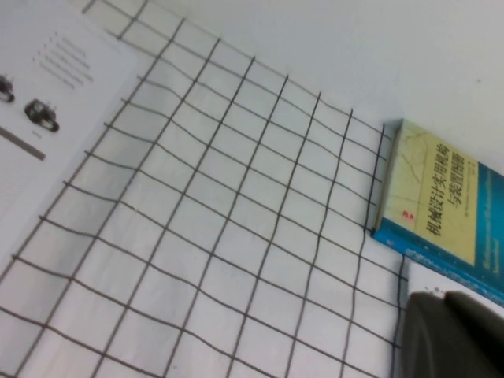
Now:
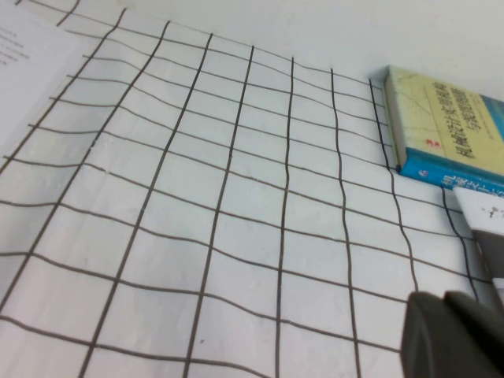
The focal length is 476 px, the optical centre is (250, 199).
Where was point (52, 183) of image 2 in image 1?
[95, 214]
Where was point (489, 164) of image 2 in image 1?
[449, 244]
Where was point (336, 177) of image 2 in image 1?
[317, 233]
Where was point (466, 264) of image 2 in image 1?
[395, 333]
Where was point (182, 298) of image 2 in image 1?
[168, 329]
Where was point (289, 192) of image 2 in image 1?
[272, 244]
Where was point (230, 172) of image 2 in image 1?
[230, 219]
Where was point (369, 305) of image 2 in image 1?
[305, 355]
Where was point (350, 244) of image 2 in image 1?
[306, 300]
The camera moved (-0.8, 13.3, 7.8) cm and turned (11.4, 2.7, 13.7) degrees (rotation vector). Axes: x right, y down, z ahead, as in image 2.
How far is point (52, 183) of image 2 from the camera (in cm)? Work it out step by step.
In image 1: (95, 214)
Lens distortion: small
Corrected for the turn = (95, 214) rotated by (-11.4, -2.7, -13.7) degrees = (84, 352)
Shift in y = 352 - 183 = 169 px
Pixels from centre = 352 - 199 = 153 px
Depth = (focal length × move down - pixels from centre × move ahead) / shift = (476 × 13.3 - 153 × 7.8) / 169 = (6330.8 - 1193.4) / 169 = 5137.4 / 169 = 30.4 cm
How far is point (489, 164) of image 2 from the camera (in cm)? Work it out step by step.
In image 1: (449, 244)
Lens distortion: small
Corrected for the turn = (449, 244) rotated by (-11.4, -2.7, -13.7) degrees = (445, 293)
Shift in y = 293 - 164 = 129 px
Pixels from centre = 293 - 199 = 94 px
Depth = (focal length × move down - pixels from centre × move ahead) / shift = (476 × 13.3 - 94 × 7.8) / 129 = (6330.8 - 733.2) / 129 = 5597.6 / 129 = 43.4 cm
